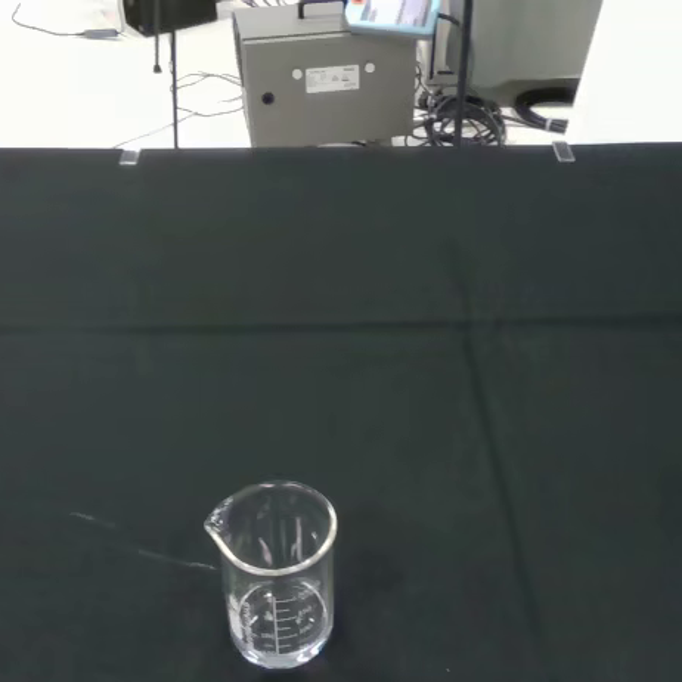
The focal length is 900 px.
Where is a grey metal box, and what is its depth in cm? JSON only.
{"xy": [321, 92], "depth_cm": 201.7}
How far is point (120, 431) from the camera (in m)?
0.696
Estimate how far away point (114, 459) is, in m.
0.674
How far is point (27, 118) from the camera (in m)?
2.493
